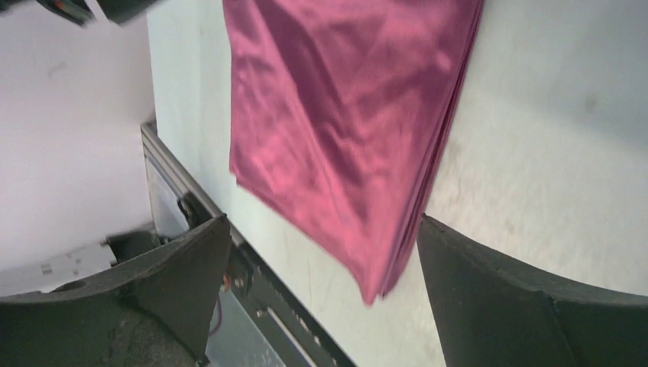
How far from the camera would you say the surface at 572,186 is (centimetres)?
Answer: 16.4 cm.
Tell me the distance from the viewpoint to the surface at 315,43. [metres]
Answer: 0.259 m.
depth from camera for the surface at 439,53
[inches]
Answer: 7.3 in.
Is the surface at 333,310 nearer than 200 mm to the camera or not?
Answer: No.
